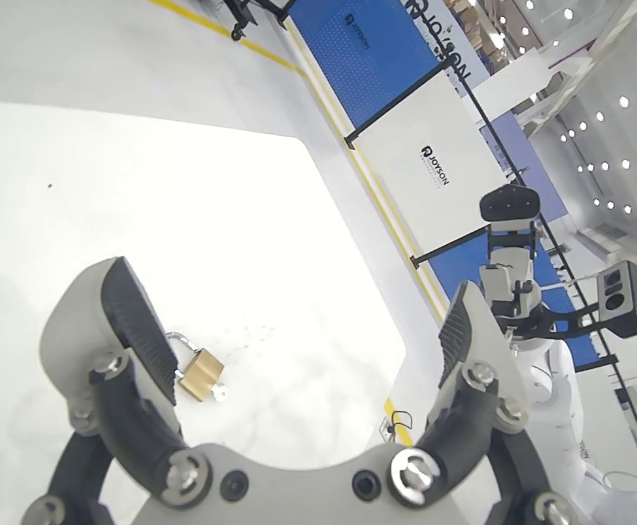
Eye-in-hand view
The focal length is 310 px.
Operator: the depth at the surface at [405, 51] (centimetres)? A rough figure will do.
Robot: Its depth is about 282 centimetres.
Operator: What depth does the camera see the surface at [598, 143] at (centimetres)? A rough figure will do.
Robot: I'd estimate 539 centimetres.
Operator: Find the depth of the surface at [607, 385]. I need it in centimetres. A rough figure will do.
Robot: Maybe 304 centimetres.
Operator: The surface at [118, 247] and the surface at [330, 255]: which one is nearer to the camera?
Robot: The surface at [118, 247], by the look of it.
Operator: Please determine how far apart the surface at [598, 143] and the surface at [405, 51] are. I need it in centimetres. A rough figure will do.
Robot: Around 490 centimetres.
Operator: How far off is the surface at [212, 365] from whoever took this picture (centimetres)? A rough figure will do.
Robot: I'd say 34 centimetres.
